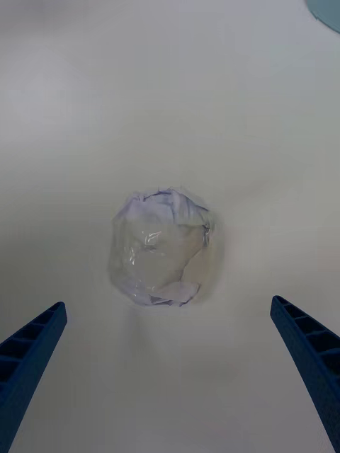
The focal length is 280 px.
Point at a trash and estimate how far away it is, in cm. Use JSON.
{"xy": [161, 248], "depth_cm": 15.7}
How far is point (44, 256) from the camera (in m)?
0.231
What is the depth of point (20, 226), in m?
0.239
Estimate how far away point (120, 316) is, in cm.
21.4
